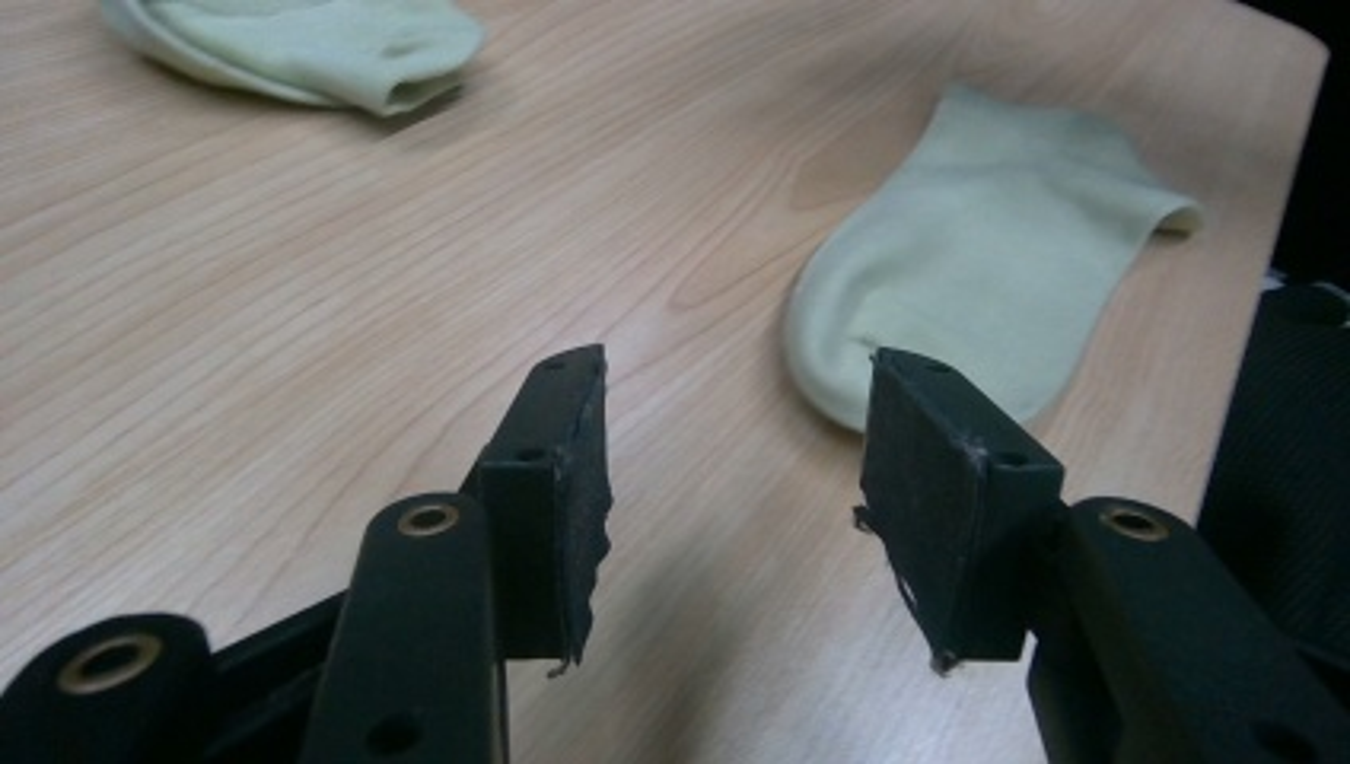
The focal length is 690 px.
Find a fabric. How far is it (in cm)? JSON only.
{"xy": [969, 268], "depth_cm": 20.0}
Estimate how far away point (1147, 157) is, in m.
0.260
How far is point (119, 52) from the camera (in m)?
0.198
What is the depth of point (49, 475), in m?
0.122
